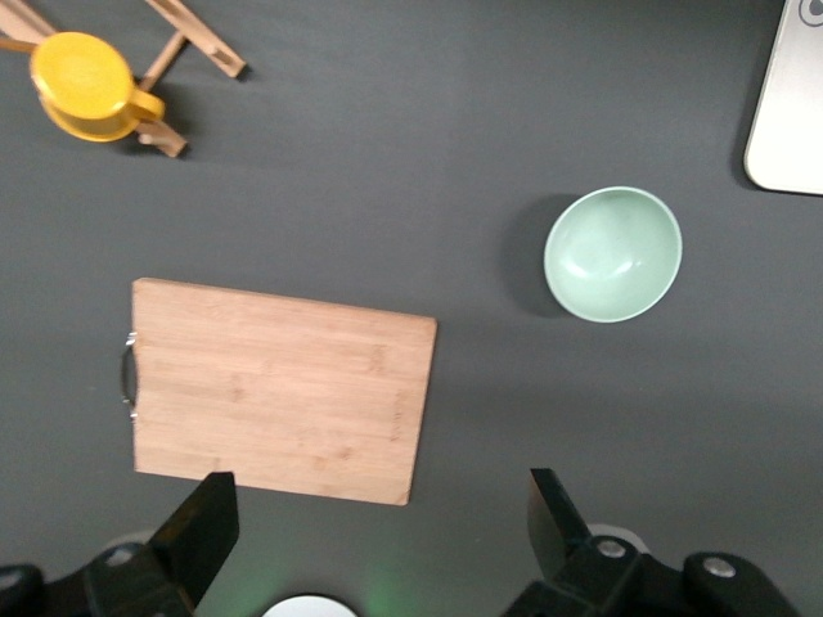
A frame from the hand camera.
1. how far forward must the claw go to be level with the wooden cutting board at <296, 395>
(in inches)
15.7 inches
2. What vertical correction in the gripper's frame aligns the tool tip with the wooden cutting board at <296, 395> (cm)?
down 6.6 centimeters
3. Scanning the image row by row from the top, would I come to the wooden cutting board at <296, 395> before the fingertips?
yes
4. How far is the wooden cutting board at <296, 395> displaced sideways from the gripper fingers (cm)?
left 12.6 centimeters
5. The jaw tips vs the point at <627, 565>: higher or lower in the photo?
higher
